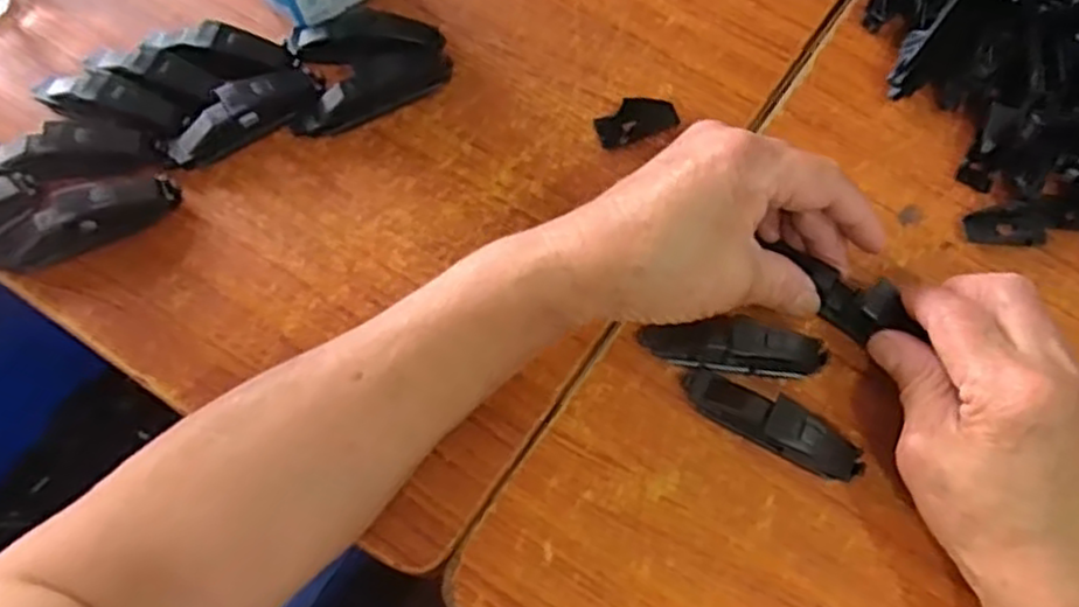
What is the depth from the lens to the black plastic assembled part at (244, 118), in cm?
39.9
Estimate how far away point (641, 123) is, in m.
0.409
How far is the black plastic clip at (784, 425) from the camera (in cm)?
34.8
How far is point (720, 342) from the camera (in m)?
0.351
